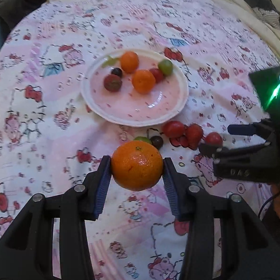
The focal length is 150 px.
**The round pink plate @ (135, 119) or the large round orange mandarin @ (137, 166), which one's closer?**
large round orange mandarin

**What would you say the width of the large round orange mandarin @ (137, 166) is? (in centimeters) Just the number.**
4.0

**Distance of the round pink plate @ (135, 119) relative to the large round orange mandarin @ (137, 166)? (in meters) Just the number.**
0.137

